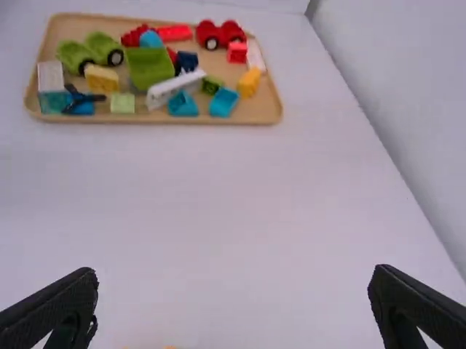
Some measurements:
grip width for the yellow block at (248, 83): 32 mm
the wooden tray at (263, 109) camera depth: 482 mm
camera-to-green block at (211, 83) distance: 457 mm
